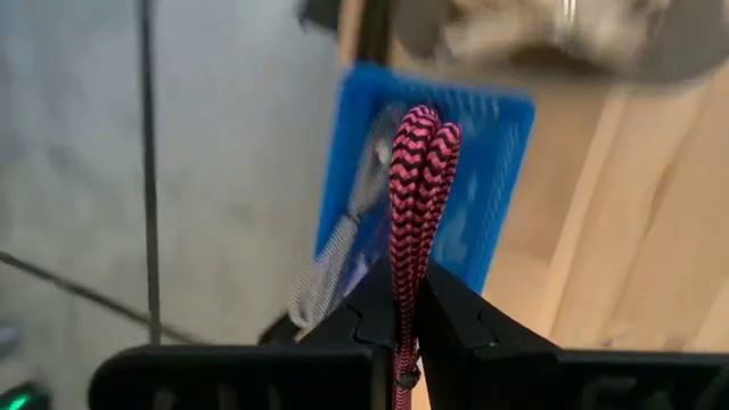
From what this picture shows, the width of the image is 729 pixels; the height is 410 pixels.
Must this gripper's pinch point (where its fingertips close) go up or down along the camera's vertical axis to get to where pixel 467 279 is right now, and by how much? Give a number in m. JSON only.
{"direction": "down", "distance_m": 0.027}

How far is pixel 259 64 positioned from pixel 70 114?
1.060m

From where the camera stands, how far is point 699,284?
22.9 centimetres

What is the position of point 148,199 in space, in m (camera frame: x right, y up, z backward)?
(-0.952, 0.039, -1.590)

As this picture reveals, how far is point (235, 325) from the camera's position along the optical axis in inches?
61.59

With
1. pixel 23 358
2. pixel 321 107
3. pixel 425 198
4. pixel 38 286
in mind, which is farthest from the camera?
pixel 23 358

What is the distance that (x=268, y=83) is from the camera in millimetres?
1262

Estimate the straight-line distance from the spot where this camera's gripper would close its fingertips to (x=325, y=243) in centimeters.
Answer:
15.3

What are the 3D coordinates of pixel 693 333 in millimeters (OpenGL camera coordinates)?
(210, -80, -236)

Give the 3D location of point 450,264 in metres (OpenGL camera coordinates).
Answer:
(0.058, -0.039, -0.260)

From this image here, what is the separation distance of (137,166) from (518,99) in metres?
1.750

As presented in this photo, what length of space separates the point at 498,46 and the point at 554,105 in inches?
2.07

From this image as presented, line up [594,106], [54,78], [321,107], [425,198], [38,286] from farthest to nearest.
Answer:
[38,286]
[54,78]
[321,107]
[594,106]
[425,198]

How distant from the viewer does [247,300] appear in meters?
1.509

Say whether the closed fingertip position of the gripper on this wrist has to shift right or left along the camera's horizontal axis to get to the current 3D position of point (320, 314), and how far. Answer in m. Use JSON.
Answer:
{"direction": "left", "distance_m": 0.042}

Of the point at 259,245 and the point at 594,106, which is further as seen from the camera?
the point at 259,245

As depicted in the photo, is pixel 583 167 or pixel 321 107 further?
pixel 321 107

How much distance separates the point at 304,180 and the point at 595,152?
1.119 m

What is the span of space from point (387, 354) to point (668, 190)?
25.0cm

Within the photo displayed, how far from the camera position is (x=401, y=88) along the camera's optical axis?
0.222 m

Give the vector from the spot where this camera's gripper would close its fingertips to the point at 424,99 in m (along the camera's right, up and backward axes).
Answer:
(0.024, 0.086, -0.115)

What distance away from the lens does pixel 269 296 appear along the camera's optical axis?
1.462m

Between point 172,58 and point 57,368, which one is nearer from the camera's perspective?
point 172,58

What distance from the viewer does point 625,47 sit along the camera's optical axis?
21.7cm

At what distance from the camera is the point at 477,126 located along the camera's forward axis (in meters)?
0.222

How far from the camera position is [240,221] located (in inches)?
56.38

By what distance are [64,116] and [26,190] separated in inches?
21.73
